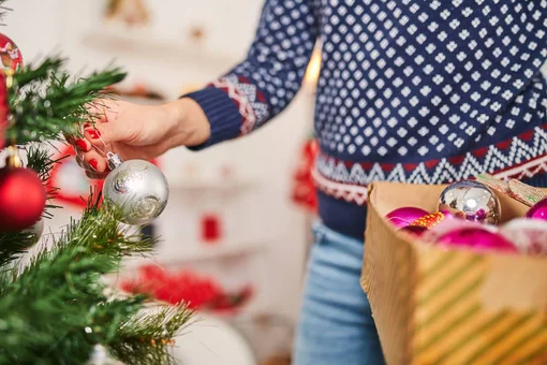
What depth would a depth sensor at the camera report for the silver ornament ball at [136, 190]?
91.3 centimetres.

What depth would a depth sensor at the camera report for the red ornament ball at [12, 199]?
77.1 centimetres.

What depth would a depth sensor at the camera report for the pink bauble at [476, 238]?
74.1 centimetres.

Need to know how long the silver ornament ball at [136, 190] is before moving on.
8.8 centimetres.

